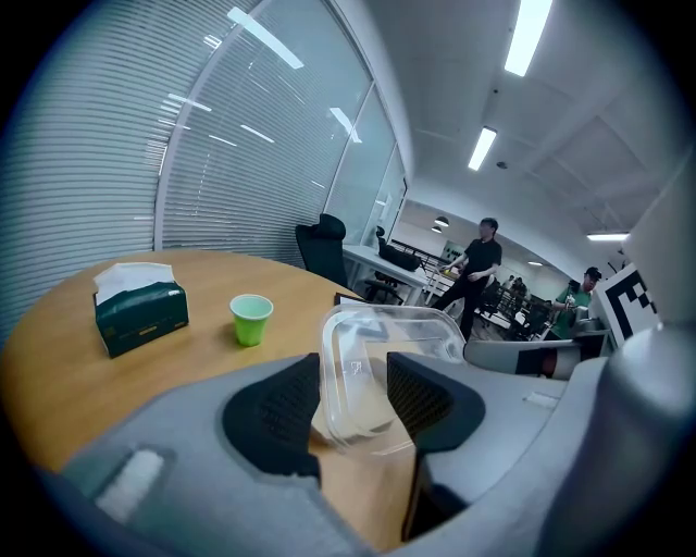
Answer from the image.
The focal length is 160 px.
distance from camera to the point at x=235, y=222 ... 72.1 cm
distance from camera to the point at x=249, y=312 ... 27.9 cm
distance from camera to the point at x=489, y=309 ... 335.7 cm
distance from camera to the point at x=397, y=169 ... 255.0 cm
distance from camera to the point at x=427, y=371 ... 6.5 cm
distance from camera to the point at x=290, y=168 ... 86.0 cm
